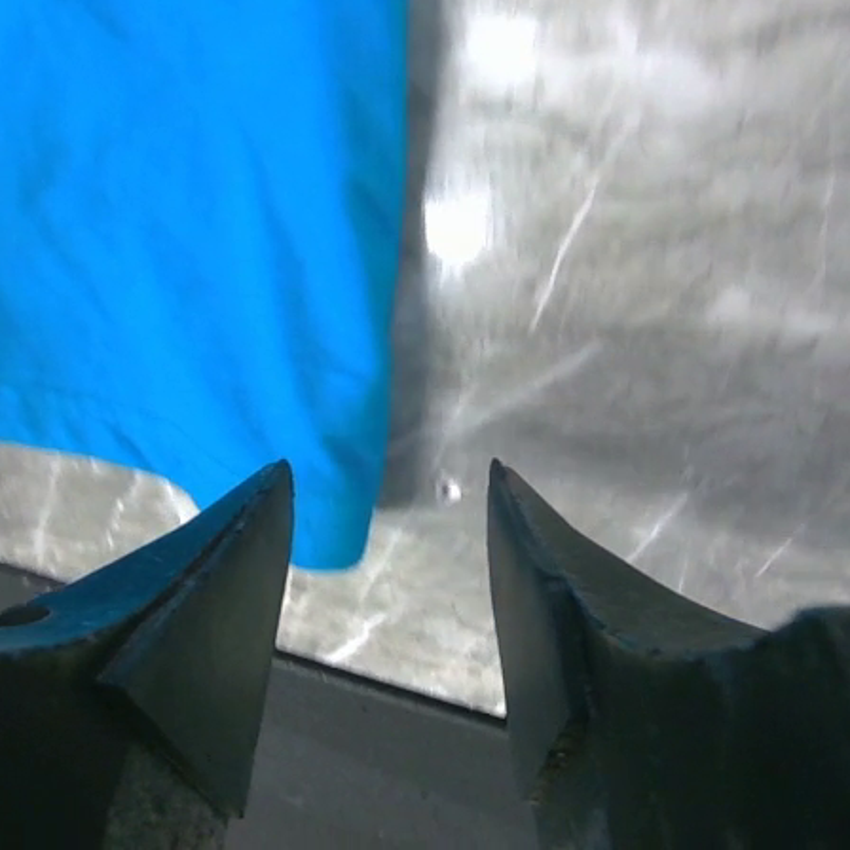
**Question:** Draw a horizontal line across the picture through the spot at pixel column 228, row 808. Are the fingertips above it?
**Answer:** yes

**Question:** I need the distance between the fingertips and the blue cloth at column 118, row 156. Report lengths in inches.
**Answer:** roughly 3.9 inches

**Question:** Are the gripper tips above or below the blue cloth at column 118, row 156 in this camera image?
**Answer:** below

